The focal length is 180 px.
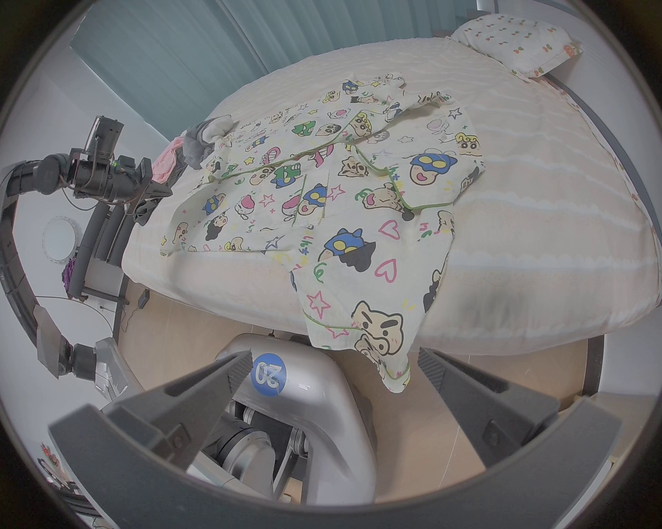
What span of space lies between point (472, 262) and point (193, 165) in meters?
0.692

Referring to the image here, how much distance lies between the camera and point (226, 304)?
0.844 ft

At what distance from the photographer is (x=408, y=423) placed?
1.342 ft

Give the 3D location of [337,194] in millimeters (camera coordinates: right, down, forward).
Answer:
(8, -88, 214)

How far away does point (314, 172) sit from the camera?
9.59 inches

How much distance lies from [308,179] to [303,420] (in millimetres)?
443

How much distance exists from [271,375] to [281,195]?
362 mm

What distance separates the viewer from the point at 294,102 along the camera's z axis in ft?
1.255

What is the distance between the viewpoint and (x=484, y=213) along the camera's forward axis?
153 millimetres

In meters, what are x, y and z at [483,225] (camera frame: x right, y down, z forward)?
(0.162, -0.042, 0.151)

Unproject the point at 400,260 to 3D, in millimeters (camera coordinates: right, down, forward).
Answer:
(65, -4, 160)

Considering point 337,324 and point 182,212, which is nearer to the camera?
point 337,324

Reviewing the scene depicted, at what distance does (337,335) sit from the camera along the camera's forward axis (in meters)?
0.177

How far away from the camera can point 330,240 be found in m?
0.190

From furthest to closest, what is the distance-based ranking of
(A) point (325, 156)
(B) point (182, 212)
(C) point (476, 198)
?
(B) point (182, 212) > (A) point (325, 156) > (C) point (476, 198)

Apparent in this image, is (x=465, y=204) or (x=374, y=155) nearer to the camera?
(x=465, y=204)

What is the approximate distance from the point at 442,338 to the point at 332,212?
7.17 inches

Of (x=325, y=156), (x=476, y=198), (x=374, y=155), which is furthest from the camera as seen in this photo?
(x=325, y=156)

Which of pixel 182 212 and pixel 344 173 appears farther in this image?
pixel 182 212

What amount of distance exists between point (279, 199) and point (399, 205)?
16.5 centimetres

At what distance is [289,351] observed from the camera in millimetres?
377

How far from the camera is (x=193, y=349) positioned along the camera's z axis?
0.775 metres

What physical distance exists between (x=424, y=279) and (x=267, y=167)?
0.307 metres
